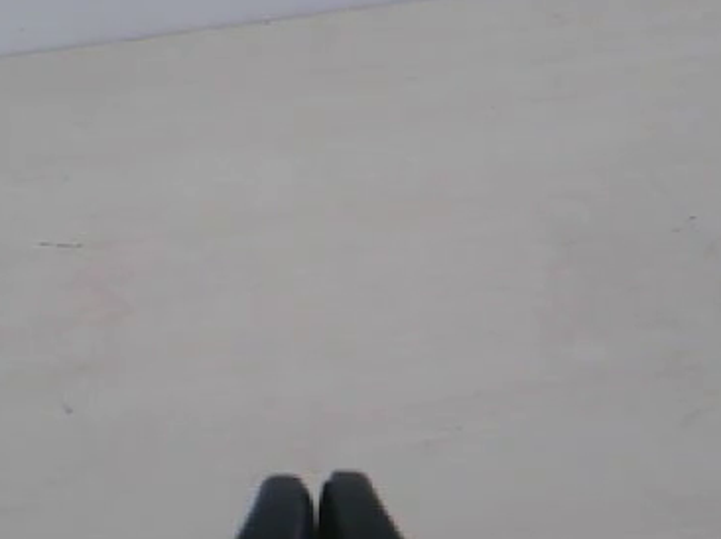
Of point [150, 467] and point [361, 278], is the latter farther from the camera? Yes.
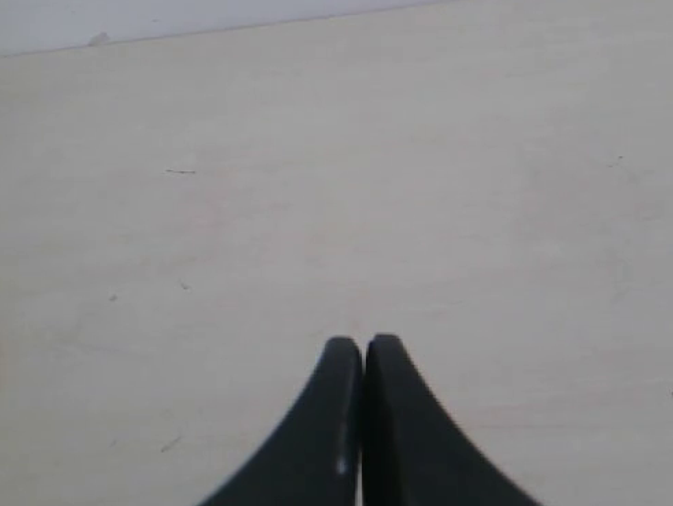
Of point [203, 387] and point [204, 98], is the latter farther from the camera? Yes.
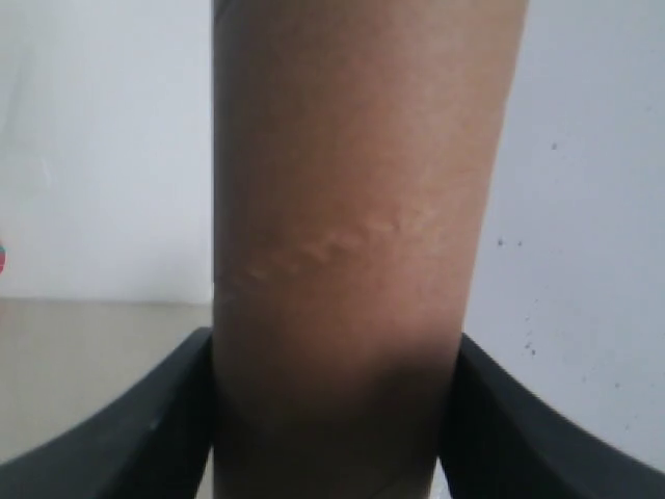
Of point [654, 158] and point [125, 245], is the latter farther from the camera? Yes.
